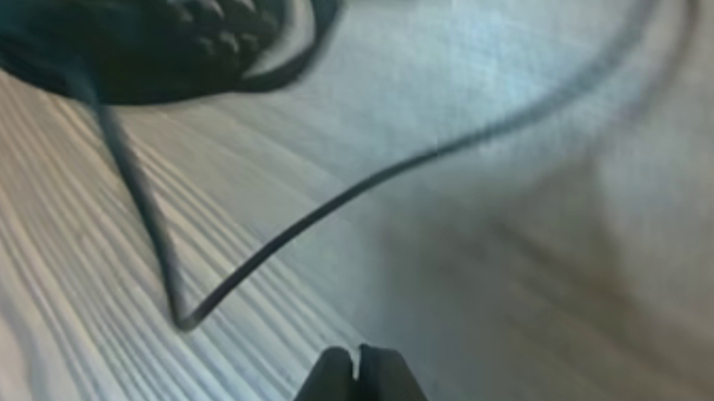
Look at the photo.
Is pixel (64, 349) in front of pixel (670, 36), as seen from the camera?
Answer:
no
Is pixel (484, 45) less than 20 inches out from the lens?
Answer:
yes
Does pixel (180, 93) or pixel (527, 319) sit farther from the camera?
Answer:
pixel (527, 319)
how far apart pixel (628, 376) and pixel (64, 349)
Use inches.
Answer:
around 10.5 inches
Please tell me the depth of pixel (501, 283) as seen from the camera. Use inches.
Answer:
around 8.9 inches
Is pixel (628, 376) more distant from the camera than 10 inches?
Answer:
no
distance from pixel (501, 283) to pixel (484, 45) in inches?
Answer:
around 3.5 inches
